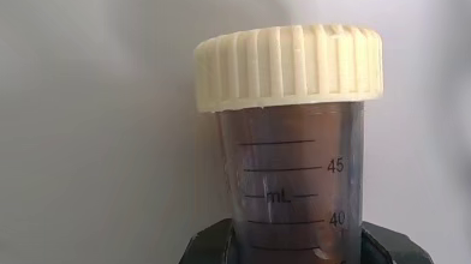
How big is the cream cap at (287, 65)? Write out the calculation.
Physical size ≈ 3.1 cm
Edge pixels: (196, 72), (381, 59)
Size in the image = √((381 − 196)² + (72 − 59)²) = 185 px
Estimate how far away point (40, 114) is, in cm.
9.0
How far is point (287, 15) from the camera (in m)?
0.103
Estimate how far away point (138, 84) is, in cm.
9.4
